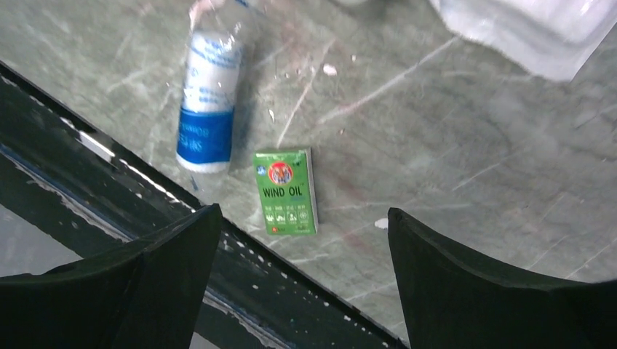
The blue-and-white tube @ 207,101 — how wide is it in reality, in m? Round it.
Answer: ~0.03 m.
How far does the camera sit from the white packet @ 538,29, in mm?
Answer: ~148 mm.
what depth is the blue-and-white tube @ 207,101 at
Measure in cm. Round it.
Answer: ~18 cm.
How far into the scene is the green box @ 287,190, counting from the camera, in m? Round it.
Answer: ~0.20 m.
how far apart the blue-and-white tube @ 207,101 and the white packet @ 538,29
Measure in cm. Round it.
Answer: ~17 cm.
